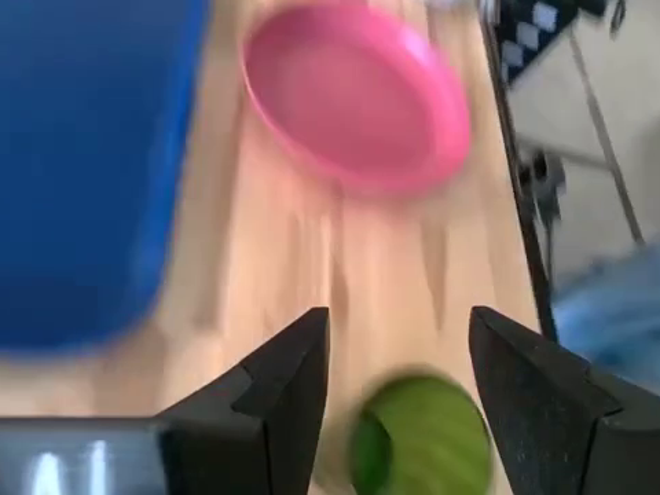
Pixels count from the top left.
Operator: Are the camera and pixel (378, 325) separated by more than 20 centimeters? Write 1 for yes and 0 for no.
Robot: 1
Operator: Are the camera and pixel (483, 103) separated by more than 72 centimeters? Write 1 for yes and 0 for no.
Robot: 0
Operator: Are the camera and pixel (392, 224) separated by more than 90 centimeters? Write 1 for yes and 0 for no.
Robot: 0
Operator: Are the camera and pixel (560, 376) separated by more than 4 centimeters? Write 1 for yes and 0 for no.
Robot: 1
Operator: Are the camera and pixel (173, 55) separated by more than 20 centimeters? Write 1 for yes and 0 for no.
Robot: 1
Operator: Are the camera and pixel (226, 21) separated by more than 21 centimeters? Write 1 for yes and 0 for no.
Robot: 1
